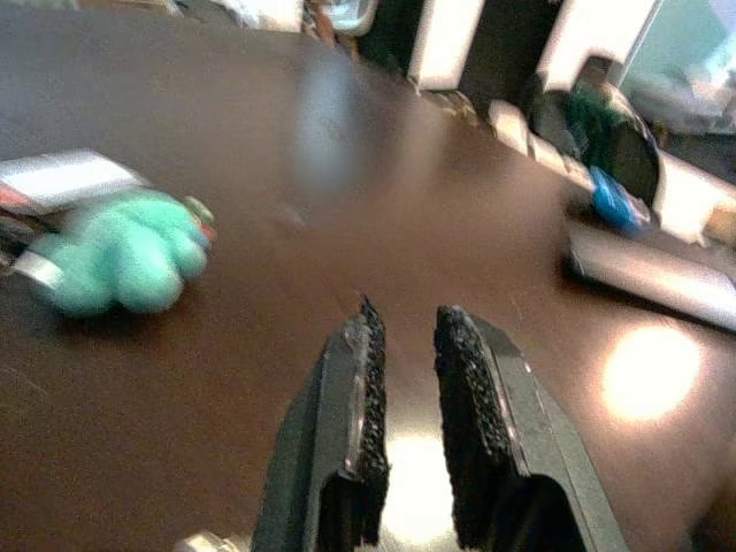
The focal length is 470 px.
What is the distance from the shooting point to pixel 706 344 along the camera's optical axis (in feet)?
1.142

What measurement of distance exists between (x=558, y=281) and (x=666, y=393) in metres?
0.118

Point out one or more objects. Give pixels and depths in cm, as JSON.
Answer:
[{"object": "plush", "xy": [116, 254], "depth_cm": 24.9}]

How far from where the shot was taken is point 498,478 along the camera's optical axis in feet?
0.228

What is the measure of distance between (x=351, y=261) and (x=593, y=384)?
182 millimetres

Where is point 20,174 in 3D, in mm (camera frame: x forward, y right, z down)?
(348, -259, -73)

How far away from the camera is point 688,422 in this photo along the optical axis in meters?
0.276

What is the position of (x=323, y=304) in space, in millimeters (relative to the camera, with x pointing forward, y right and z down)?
(302, -28, 21)

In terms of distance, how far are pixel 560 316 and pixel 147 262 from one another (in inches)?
10.99

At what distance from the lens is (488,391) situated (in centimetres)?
7.9

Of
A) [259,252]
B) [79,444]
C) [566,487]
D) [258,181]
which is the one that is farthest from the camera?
[258,181]

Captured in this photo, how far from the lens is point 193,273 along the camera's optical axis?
273 mm

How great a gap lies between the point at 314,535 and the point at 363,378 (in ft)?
0.087

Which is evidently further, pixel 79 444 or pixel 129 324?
pixel 129 324

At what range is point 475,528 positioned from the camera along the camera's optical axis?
7.5 centimetres

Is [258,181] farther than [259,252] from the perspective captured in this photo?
Yes

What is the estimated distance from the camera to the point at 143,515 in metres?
0.179

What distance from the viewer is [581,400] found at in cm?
27.4
